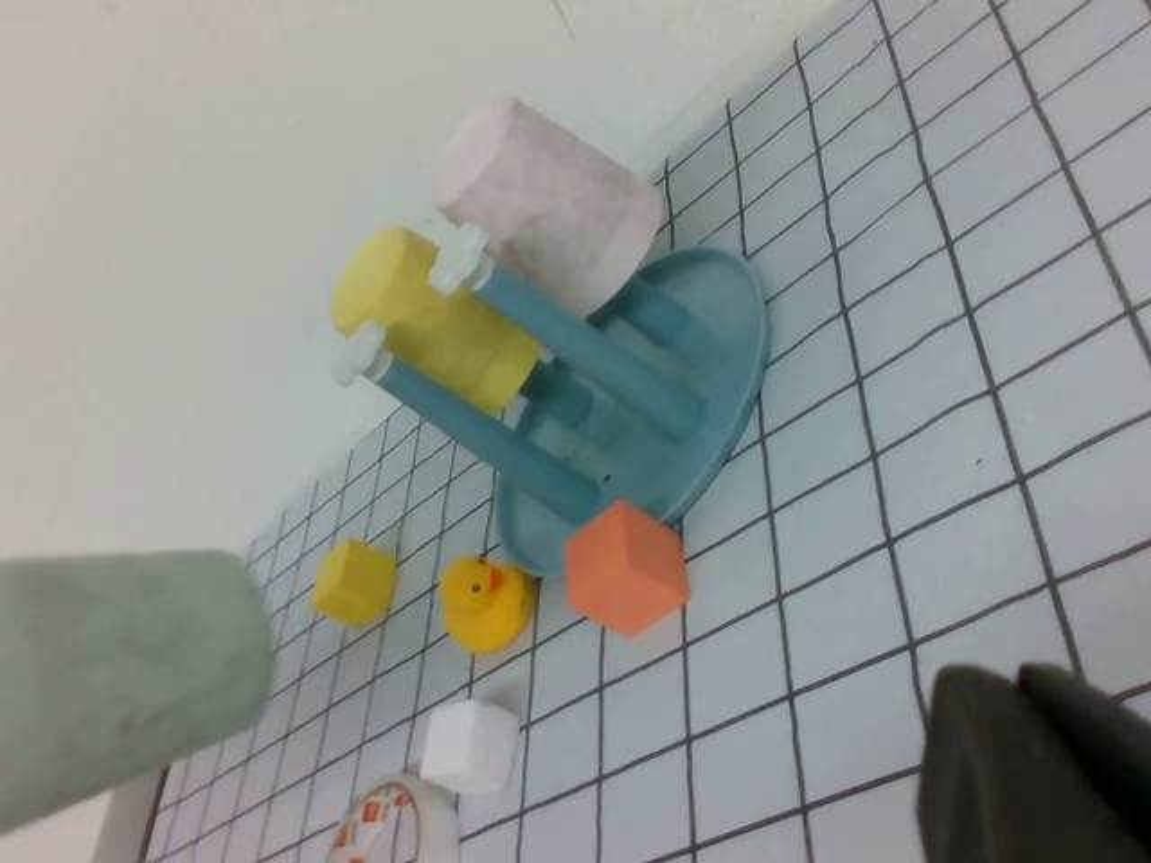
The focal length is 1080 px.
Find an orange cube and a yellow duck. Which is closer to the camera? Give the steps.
Orange cube: at (624, 558), depth ≈ 40.7 cm
Yellow duck: at (490, 601), depth ≈ 48.7 cm
Comparison: 40.7 < 48.7
Closer to the camera: orange cube
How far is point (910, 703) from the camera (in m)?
0.324
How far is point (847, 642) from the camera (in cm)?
35.3
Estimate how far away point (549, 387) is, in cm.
52.9
